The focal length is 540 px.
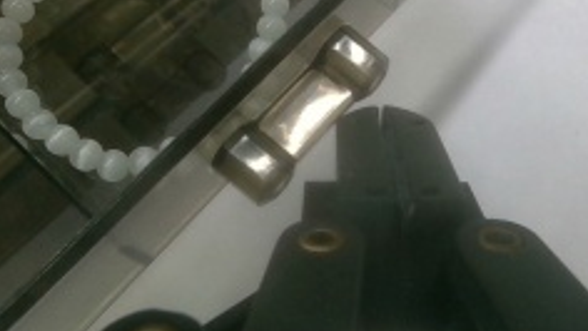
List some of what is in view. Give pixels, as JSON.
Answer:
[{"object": "metal handle", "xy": [300, 115]}]

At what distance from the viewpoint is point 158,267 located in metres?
0.171

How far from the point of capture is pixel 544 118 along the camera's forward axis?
187 mm

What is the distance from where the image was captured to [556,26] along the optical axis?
198 mm

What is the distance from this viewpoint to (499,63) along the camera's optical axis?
193 millimetres

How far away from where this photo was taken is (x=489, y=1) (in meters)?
0.201

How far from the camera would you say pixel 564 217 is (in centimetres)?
17.7

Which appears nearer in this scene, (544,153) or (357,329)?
(357,329)

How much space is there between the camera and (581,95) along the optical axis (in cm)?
18.9

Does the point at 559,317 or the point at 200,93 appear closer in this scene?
the point at 559,317

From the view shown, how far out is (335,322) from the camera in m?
0.060

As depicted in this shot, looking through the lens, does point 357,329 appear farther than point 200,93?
No

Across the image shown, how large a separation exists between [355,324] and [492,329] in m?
0.016

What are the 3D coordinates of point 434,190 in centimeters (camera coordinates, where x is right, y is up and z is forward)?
(2.1, -0.4, 8.2)

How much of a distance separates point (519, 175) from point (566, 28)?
0.212 ft

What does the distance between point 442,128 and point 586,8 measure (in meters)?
0.081

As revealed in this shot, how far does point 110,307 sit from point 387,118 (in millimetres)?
105

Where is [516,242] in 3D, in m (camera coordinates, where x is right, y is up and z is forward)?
(0.030, -0.010, 0.071)
